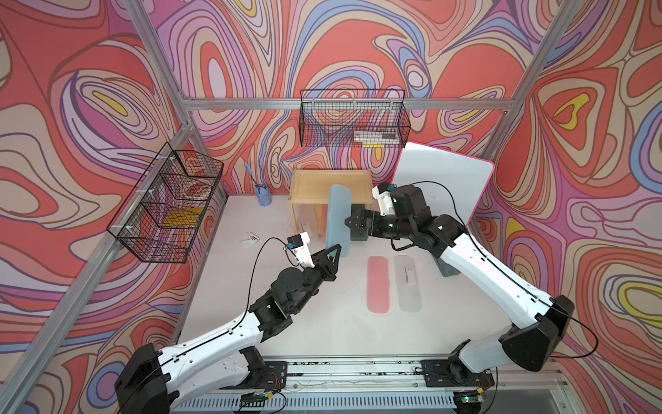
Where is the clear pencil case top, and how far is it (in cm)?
(408, 289), 92.4 cm
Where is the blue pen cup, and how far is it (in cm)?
(264, 193), 113.0 cm
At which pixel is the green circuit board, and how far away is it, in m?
(257, 398), 0.714 m
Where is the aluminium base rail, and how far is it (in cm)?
(264, 384), 72.8 cm
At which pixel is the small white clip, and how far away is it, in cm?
(251, 242), 104.1 cm
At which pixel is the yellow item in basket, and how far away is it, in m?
(184, 218), 0.732 m
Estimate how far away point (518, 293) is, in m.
0.431
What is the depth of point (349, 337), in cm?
82.6
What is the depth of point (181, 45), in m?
0.784
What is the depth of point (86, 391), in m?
0.565
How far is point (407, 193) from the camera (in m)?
0.536
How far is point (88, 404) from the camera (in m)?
0.570
